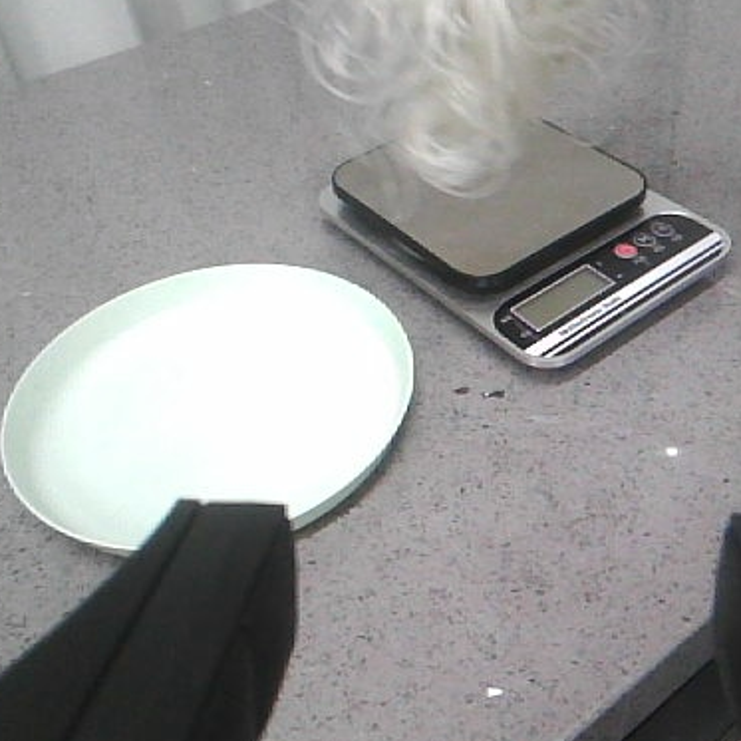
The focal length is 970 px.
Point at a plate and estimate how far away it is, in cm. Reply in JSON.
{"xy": [243, 380], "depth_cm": 47.2}
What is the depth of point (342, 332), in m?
0.490
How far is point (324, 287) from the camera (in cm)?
50.2
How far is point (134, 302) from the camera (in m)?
0.501
